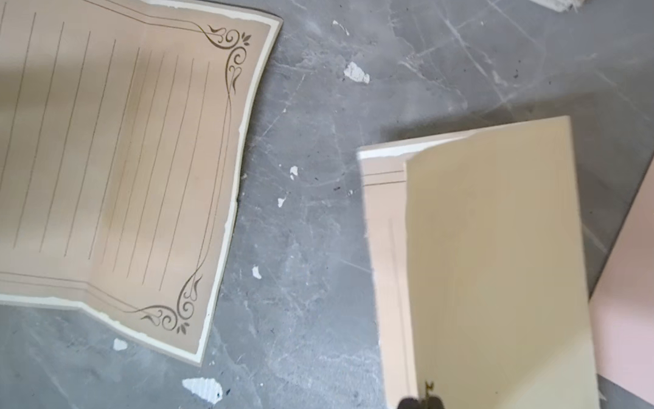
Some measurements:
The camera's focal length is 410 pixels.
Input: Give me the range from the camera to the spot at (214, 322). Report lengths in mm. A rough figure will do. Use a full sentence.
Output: Seen from the camera, the spot at (214, 322) lies at a depth of 252 millimeters.
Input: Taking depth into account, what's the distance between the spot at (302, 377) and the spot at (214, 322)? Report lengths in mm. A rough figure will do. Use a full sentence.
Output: As the crow flies, the spot at (302, 377) to the spot at (214, 322) is 60 millimeters.
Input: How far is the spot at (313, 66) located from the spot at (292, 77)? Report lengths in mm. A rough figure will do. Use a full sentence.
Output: Between the spot at (313, 66) and the spot at (292, 77), the distance is 13 millimeters.
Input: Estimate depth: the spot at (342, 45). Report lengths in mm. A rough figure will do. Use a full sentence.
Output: Seen from the camera, the spot at (342, 45) lies at a depth of 220 millimeters.
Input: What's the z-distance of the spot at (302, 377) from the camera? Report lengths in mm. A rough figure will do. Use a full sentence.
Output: Seen from the camera, the spot at (302, 377) lies at a depth of 225 millimeters.
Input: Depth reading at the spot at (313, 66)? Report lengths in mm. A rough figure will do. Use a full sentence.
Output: From the viewpoint of this photo, the spot at (313, 66) is 228 millimeters away.
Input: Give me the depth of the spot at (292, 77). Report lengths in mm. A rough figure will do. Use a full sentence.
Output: The estimated depth of the spot at (292, 77) from the camera is 233 millimeters.
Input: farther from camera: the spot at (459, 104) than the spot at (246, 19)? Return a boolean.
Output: false
